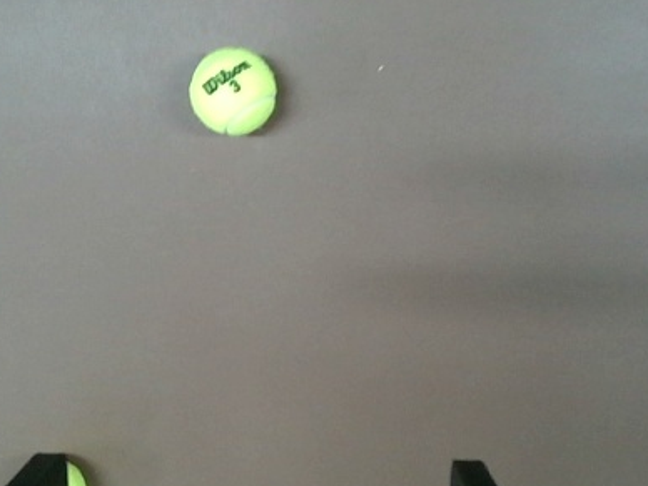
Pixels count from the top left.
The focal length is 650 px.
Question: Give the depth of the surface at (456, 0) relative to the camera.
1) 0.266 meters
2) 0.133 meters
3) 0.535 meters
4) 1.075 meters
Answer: 3) 0.535 meters

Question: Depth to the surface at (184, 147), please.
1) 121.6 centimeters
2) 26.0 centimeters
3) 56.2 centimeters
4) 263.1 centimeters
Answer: 3) 56.2 centimeters

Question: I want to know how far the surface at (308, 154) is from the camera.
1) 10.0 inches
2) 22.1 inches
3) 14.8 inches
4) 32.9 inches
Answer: 2) 22.1 inches

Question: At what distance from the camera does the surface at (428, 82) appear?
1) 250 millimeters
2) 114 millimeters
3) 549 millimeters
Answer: 3) 549 millimeters

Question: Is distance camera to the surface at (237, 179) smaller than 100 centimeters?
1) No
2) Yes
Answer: 2) Yes

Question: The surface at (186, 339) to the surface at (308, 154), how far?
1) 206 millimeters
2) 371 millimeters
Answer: 1) 206 millimeters

